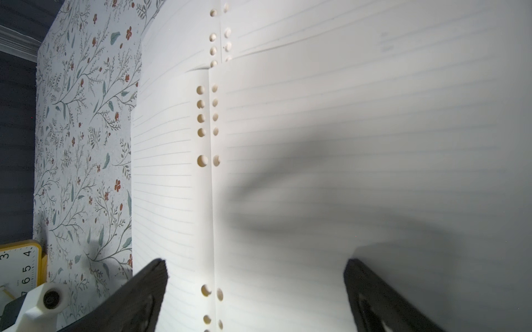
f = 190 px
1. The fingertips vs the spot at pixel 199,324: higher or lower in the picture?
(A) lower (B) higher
B
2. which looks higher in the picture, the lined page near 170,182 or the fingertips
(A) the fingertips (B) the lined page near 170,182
B
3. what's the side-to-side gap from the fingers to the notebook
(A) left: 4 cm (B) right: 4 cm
B
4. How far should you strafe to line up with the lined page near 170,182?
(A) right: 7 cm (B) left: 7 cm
B
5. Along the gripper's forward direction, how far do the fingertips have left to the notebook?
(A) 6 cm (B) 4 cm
B
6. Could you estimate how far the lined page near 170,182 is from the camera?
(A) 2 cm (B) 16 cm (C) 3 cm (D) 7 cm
B
